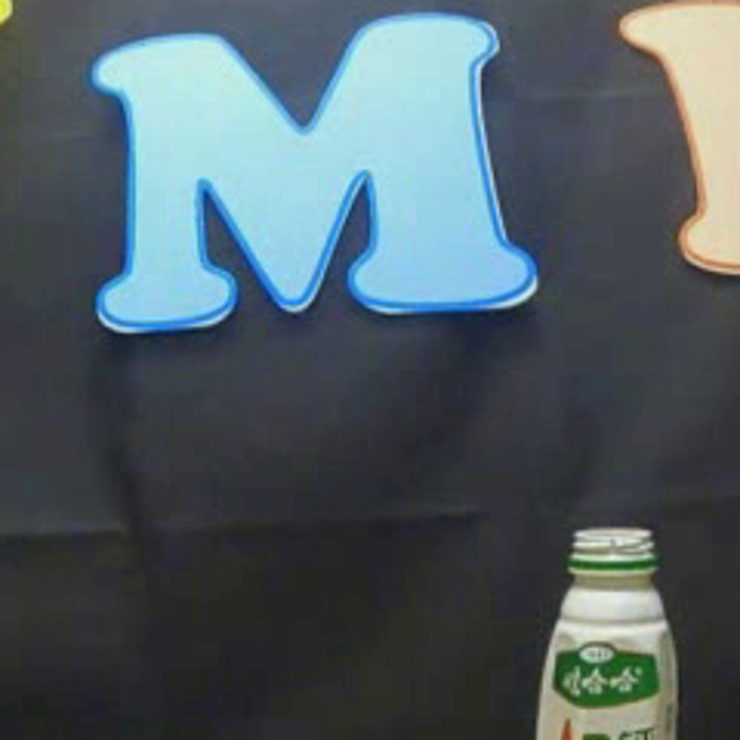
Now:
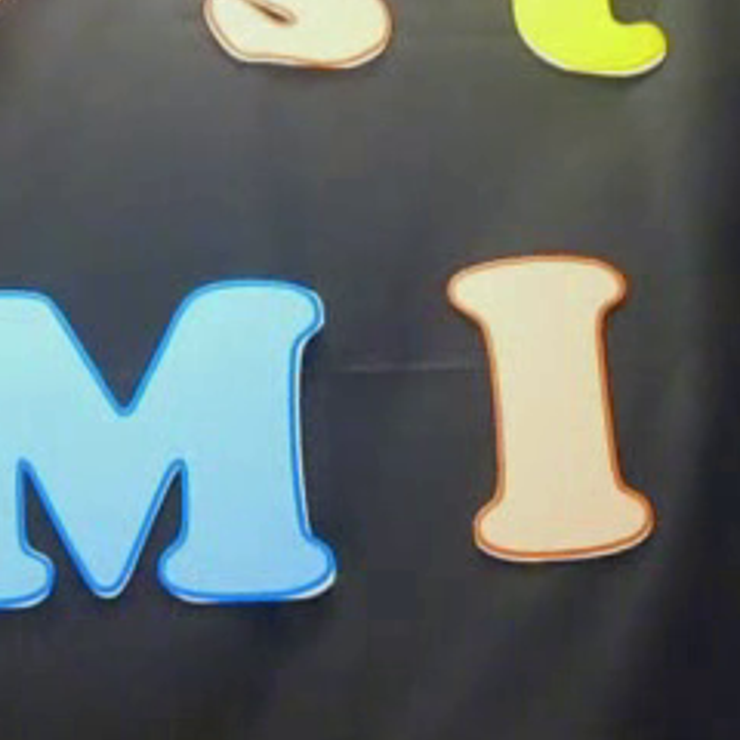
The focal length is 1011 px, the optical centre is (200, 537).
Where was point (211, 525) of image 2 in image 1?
[401, 234]
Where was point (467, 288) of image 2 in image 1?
[638, 26]
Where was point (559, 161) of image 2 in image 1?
out of view
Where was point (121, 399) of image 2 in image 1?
[301, 120]
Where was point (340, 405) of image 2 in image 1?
[524, 127]
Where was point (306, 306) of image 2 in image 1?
[481, 35]
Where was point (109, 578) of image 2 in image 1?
[296, 290]
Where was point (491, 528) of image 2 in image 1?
[696, 240]
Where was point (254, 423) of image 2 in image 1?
[438, 138]
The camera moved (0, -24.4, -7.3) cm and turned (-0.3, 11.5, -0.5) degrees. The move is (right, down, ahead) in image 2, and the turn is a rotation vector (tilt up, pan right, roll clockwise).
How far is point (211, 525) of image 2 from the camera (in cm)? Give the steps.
In image 1: (401, 234)
Lens distortion: too large to triangulate
Depth by eye ≈ 80.3 cm
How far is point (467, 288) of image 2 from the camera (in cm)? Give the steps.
In image 1: (638, 26)
Lens distortion: too large to triangulate
Depth by eye ≈ 79.2 cm
